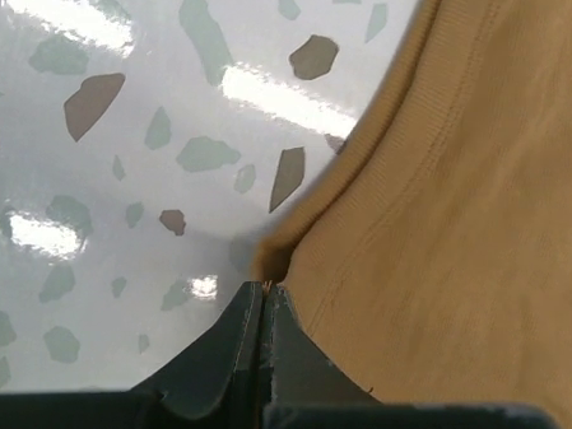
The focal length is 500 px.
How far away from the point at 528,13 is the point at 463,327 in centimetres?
13.3

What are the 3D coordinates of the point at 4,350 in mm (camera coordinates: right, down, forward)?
(-104, 50, 183)

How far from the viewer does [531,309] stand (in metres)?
0.224

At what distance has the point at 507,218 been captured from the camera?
0.211 m

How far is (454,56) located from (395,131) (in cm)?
3.6

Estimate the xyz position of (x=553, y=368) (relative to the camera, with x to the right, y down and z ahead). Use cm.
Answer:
(12.8, 7.4, 23.4)

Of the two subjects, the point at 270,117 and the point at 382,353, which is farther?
the point at 382,353

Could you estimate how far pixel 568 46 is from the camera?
0.653 ft

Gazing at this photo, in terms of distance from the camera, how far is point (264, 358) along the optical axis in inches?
3.58

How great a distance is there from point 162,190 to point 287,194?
46 millimetres

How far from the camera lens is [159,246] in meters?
0.186

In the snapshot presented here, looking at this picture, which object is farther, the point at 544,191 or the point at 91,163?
the point at 544,191

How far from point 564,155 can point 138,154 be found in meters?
0.174

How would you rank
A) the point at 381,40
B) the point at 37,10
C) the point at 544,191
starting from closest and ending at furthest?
the point at 37,10
the point at 381,40
the point at 544,191

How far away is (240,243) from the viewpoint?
0.192m

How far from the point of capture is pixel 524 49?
19.4 cm

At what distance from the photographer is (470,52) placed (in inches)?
7.47

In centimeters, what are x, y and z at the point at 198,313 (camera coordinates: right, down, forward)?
(-3.4, 3.9, 19.5)

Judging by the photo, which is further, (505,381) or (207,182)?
(505,381)

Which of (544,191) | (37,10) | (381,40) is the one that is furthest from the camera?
(544,191)

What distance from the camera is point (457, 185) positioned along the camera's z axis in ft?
0.665

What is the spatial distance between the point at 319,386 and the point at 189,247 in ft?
0.393
